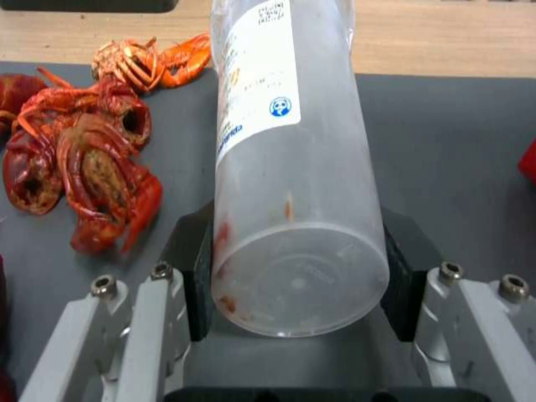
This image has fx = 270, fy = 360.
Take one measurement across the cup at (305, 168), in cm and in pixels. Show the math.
Actual span ≈ 5.9 cm
Edges: (215, 168), (372, 168)
Apparent span = 372 − 215 = 157 px
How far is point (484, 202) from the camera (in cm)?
15.9
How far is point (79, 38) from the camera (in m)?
0.308
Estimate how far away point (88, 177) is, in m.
0.135
